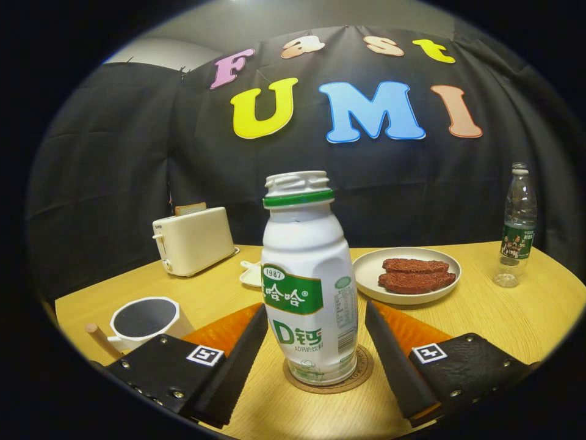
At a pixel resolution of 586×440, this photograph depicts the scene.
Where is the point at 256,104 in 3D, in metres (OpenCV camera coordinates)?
(-0.133, -0.436, 0.555)

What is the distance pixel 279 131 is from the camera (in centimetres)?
53.6

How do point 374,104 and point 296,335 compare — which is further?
point 374,104

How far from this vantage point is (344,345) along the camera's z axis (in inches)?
3.72

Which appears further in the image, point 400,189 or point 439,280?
point 400,189

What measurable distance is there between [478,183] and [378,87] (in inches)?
15.19

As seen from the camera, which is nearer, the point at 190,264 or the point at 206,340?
the point at 206,340

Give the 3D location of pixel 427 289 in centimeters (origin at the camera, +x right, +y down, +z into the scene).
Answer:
(16.3, 9.9, 19.2)

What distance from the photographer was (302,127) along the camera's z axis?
0.503m

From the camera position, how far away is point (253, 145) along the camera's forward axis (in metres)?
0.585

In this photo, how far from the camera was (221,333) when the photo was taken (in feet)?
0.304

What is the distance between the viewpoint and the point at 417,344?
0.215 feet

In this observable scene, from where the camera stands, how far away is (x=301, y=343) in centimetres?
9.0

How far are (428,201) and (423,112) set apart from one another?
10.56 inches

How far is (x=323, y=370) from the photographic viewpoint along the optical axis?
0.306 feet

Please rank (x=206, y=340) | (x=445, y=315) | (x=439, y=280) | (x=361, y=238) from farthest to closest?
(x=361, y=238)
(x=439, y=280)
(x=445, y=315)
(x=206, y=340)

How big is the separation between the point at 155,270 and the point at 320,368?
1.928 feet

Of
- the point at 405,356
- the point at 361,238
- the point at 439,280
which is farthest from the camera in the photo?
the point at 361,238

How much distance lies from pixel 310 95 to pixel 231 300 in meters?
0.600

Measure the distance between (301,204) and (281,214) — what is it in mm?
11

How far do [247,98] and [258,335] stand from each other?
74.6cm

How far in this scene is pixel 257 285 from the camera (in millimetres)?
311

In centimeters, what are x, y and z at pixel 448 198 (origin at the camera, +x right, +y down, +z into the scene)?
(37.0, -6.5, 37.2)
